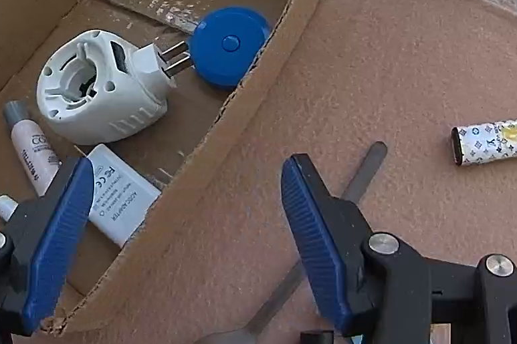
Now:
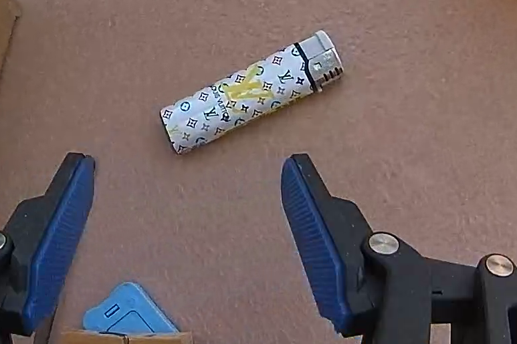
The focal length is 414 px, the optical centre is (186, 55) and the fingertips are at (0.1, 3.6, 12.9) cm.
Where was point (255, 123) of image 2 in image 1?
[509, 161]
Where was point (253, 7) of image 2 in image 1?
[515, 79]
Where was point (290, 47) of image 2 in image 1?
out of view
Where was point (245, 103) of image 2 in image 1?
[512, 144]
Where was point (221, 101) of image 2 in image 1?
[498, 137]
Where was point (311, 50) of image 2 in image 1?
out of view
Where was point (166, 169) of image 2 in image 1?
[443, 175]
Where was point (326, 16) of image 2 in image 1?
out of view
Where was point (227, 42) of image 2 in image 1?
[498, 97]
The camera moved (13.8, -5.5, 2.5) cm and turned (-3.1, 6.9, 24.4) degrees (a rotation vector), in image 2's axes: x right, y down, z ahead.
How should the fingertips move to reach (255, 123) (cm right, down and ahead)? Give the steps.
In image 1: (509, 161)
Lens distortion: too large to triangulate
Depth ≈ 17.6 cm
Right of the camera = (x - centre x) · depth / focal length = (255 - 186) · 17.6 / 414 = 2.9 cm
Down from the camera = (y - centre y) · depth / focal length = (123 - 55) · 17.6 / 414 = 2.9 cm
From the fingertips = (right, down, depth) - fingertips = (2.9, 2.9, 17.6) - (0.1, 3.6, 12.9) = (2.8, -0.7, 4.7) cm
Would closing now pinch that exact spot? no
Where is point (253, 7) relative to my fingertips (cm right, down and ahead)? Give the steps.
In image 1: (515, 79)
Lens distortion: too large to triangulate
Depth ≈ 19.8 cm
Right of the camera = (x - centre x) · depth / focal length = (253 - 186) · 19.8 / 414 = 3.2 cm
Down from the camera = (y - centre y) · depth / focal length = (7 - 55) · 19.8 / 414 = -2.3 cm
From the fingertips = (right, down, depth) - fingertips = (3.2, -2.3, 19.8) - (0.1, 3.6, 12.9) = (3.1, -5.9, 6.9) cm
Would closing now pinch that exact spot? no
